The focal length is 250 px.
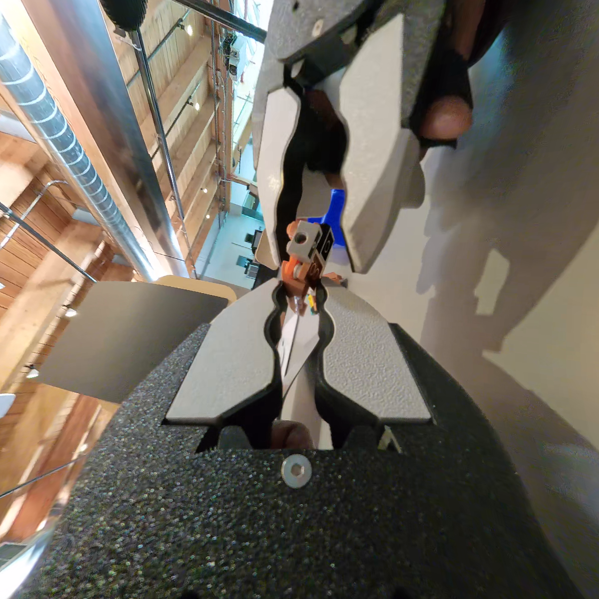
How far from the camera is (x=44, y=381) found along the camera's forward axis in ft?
1.986

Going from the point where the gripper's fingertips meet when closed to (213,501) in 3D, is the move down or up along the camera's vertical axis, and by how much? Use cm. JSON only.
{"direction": "down", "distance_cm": 4.6}

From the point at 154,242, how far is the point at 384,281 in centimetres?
484.6

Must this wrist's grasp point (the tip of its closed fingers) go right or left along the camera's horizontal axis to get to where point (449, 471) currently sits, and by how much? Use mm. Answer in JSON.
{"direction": "right", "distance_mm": 32}

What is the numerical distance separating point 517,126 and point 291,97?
12.2cm

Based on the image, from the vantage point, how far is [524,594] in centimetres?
3.6

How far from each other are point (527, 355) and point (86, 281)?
513.4cm

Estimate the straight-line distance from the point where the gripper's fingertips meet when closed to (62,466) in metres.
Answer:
5.775

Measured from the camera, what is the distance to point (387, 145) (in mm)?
93

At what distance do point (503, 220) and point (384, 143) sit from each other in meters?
0.080

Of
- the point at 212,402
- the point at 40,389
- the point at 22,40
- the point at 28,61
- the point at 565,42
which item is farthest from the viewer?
the point at 40,389

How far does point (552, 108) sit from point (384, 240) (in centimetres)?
10.6

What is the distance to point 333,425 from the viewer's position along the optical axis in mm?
75

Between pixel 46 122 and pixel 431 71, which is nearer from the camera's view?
pixel 431 71

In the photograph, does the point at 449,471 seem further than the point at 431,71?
No

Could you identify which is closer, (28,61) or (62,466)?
(28,61)

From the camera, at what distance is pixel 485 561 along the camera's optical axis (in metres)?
0.039

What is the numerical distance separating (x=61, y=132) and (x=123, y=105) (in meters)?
0.550

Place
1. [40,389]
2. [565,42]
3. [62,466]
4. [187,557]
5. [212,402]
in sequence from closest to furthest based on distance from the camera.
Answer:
1. [187,557]
2. [212,402]
3. [565,42]
4. [40,389]
5. [62,466]

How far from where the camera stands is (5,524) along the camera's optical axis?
3456 millimetres

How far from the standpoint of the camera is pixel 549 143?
0.376 feet

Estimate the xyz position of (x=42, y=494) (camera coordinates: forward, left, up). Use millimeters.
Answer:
(4009, 4099, -3118)

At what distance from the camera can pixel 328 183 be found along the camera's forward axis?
0.547ft

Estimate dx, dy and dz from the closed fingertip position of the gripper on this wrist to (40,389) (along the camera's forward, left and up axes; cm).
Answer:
(345.4, 371.4, -129.8)

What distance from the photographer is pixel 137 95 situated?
3775 mm

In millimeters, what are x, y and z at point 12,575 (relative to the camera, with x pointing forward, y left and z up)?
(2848, 3250, -3130)

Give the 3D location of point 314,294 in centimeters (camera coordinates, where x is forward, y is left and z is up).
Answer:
(38.0, -2.2, 0.7)
